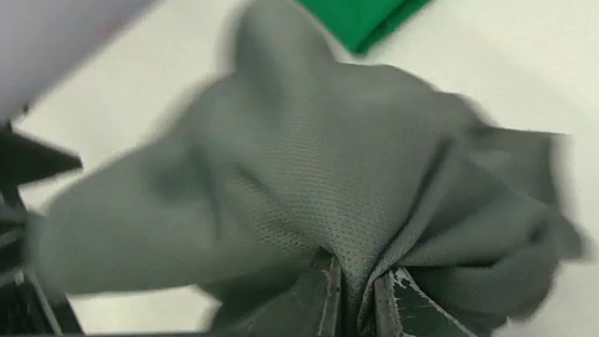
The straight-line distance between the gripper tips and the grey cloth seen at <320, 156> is 38 mm.
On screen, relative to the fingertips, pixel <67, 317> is lower.
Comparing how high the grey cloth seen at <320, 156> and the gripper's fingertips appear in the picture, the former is higher.
